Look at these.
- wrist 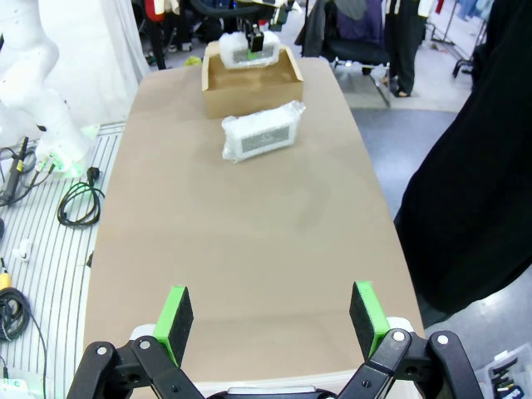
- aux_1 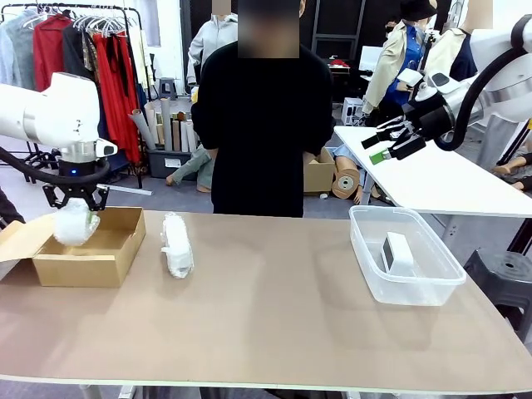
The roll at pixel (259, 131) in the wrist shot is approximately 8.8 cm in width.
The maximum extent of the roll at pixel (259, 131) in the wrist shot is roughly 15.9 cm.
